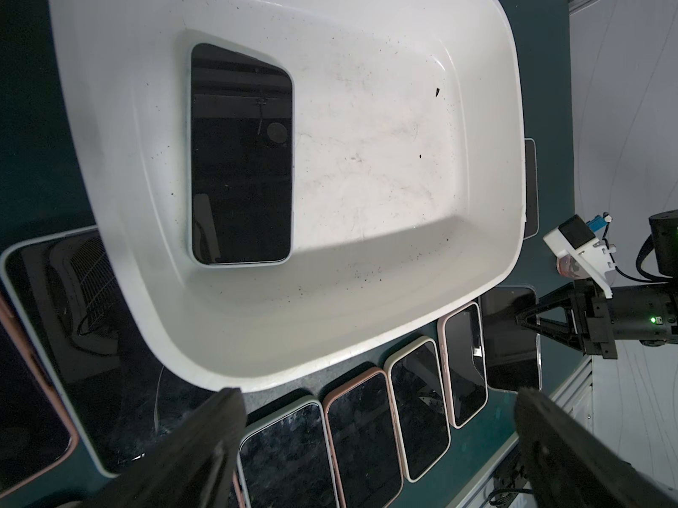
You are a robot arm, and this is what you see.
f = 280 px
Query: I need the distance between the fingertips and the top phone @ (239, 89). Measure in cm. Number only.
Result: 22
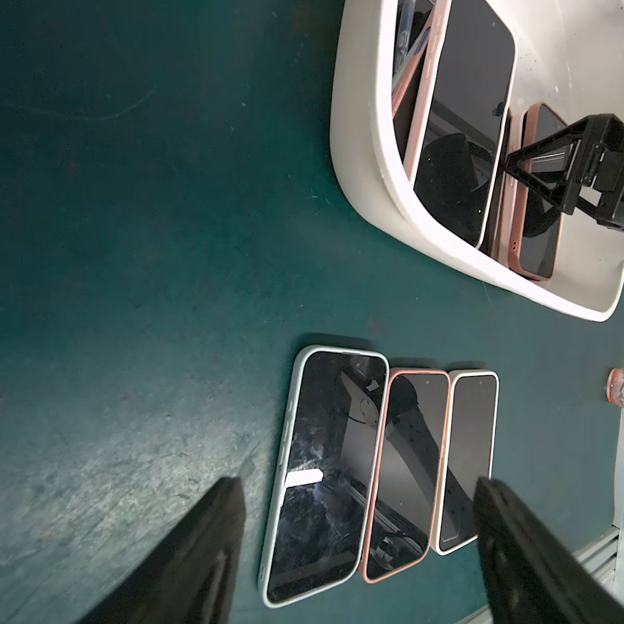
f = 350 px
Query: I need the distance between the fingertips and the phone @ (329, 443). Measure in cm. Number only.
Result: 14
